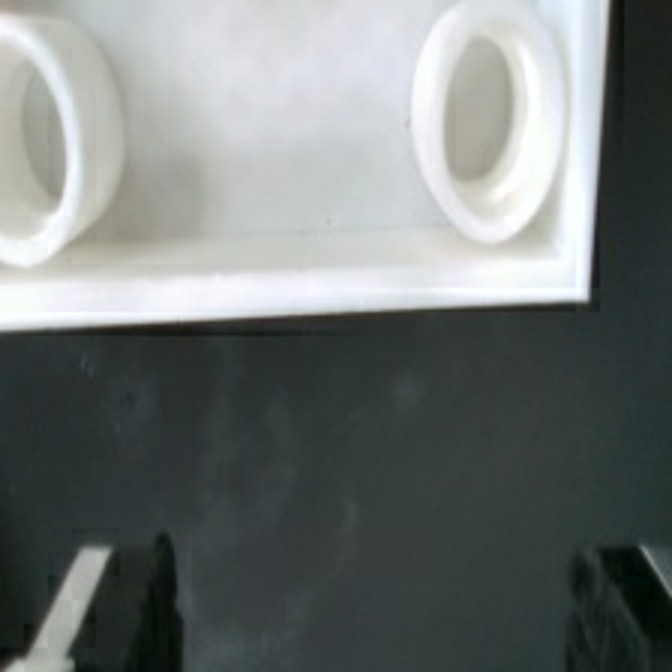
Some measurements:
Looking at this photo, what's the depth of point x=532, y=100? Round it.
It's about 12 centimetres away.
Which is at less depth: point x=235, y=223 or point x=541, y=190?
Point x=541, y=190.
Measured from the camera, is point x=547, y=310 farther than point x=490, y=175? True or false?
True
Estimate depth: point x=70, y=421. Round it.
15 centimetres from the camera.
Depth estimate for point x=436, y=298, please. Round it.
Roughly 12 centimetres from the viewpoint.
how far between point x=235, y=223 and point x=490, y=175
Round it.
Looks like 7 centimetres.
